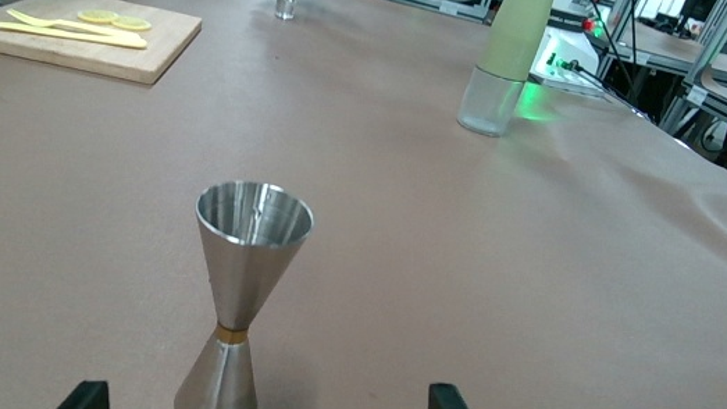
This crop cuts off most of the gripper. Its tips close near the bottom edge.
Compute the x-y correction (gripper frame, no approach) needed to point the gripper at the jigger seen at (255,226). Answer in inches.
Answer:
0.4 left, 1.6 up
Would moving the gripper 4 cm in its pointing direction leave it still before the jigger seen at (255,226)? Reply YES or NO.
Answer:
YES.
